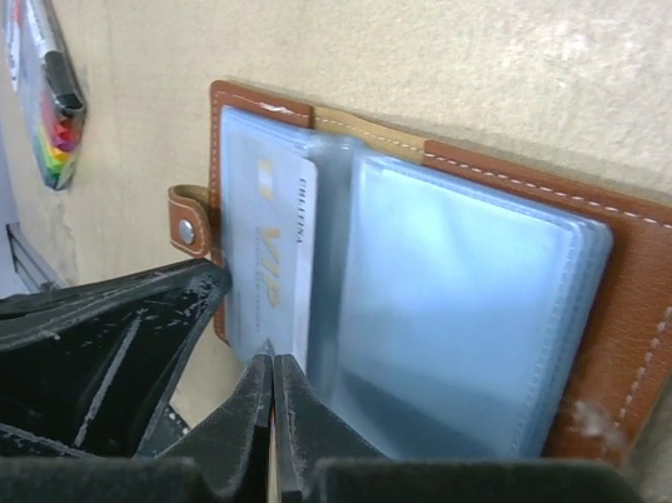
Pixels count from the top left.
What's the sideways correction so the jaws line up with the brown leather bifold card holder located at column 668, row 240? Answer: 63 mm to the right
